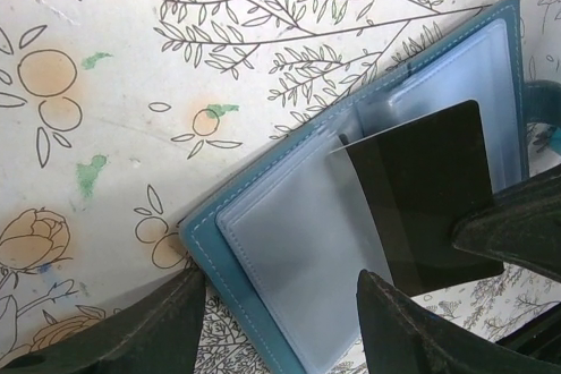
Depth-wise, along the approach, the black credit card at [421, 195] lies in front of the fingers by three centimetres.
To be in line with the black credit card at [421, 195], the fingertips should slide five centimetres to the right.
